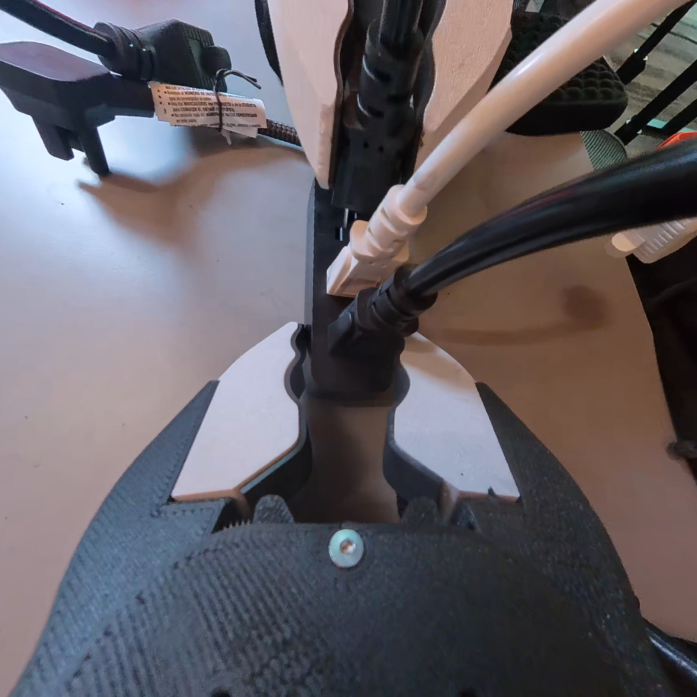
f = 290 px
Input: depth from camera for the surface at (211, 426)
(Unit: centimetres) Digits only.
Output: 7.7
Input: What's the depth to the surface at (358, 173)? (Unit: centimetres) Digits only.
Output: 9.9
Input: How far away does the surface at (517, 435) sit from the point where this was shot? (Unit: centimetres) Digits only.
Output: 7.6
Input: From the viewpoint of this shot, is the surface at (531, 280) under 40 cm away? Write 1 for yes and 0 for no.
Output: 1
Input: Can you tell how far the surface at (647, 620) is from the camera? (Unit: centimetres) Digits only.
Output: 14.6
Input: How far off is the surface at (589, 436) from whoever took this picture? (Unit: centimetres) Digits only.
Output: 17.3
Input: Taking depth into account, what's the distance between the surface at (555, 331) and the surface at (647, 620)? (Unit: centimetres) Digits only.
Output: 15.4
Input: What depth does the camera see the surface at (555, 331) at? (Unit: centimetres) Digits only.
Output: 19.2
